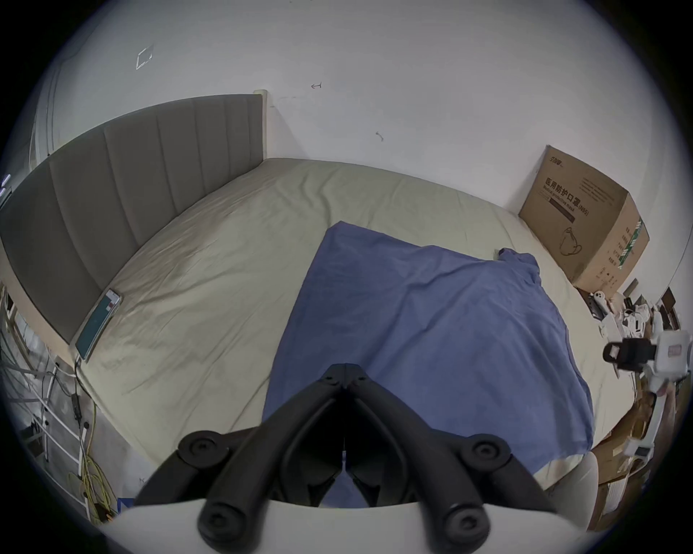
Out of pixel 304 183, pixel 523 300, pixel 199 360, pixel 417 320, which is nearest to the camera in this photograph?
pixel 199 360

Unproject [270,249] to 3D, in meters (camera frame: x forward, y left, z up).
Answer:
(0.389, 0.153, 0.056)

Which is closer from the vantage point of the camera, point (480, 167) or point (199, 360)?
point (199, 360)

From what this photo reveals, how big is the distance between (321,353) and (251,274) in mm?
190

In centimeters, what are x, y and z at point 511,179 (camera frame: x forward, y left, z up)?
(80.9, -91.0, 54.6)

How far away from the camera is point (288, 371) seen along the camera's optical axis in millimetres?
231

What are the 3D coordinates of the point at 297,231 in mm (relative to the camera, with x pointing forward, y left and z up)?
(444, 109, 104)

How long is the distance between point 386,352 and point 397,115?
0.99 m

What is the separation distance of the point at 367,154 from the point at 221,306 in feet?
3.10

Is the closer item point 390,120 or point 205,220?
point 205,220

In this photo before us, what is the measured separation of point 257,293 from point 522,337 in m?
0.50

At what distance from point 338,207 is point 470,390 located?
0.52m

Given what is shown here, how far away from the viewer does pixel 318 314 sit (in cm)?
29.9

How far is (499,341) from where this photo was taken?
0.948 feet

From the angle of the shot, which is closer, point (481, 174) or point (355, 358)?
point (355, 358)

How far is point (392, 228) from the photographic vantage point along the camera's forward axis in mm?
504

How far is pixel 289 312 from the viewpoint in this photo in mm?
295

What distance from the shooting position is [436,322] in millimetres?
311

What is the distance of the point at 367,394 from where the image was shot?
7.7 centimetres

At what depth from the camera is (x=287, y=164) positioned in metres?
0.84

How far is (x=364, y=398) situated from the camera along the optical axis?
0.07 m

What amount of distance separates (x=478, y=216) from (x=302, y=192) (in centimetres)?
67.3

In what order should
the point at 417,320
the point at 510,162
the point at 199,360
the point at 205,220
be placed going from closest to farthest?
the point at 199,360, the point at 417,320, the point at 205,220, the point at 510,162
